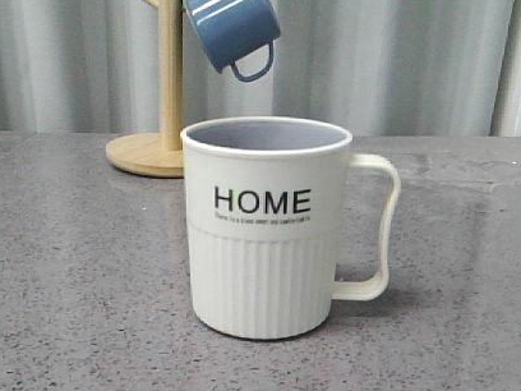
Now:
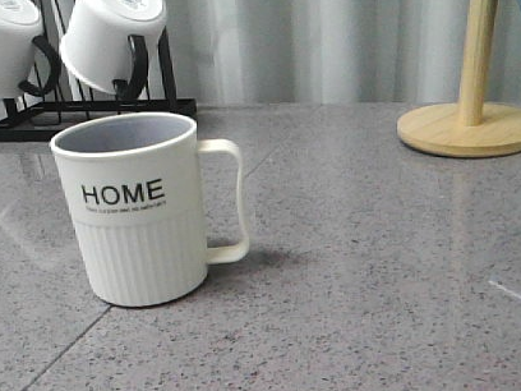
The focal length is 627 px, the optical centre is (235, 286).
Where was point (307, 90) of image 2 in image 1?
[20, 119]
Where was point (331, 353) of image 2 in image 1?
[19, 348]
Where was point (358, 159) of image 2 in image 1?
[67, 179]
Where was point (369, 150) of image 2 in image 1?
[79, 171]
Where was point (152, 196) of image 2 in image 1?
out of view
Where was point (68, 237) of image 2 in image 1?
out of view
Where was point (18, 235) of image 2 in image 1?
out of view
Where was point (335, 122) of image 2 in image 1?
[47, 148]
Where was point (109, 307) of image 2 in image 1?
out of view
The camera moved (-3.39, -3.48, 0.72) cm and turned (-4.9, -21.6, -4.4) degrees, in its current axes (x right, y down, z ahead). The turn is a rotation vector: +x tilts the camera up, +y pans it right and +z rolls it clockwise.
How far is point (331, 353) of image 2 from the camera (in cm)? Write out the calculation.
Same point in image 1: (19, 348)
Lens distortion: small
Corrected for the turn = (19, 348) rotated by (4.9, 21.6, 4.4) degrees = (262, 285)
Shift in x = 262 - 331 = -69 px
Pixels from centre = 262 - 235 = 27 px
Depth = (focal length * move right - pixels from centre * move ahead) / shift = (627 * (-3.39) - 27 * 0.72) / (-69) = (-2125.53 - 19.44) / (-69) = -2144.97 / (-69) = 31.1 cm
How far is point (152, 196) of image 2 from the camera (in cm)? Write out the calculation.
Same point in image 1: out of view, so can't triangulate
Estimated depth: about 33.8 cm
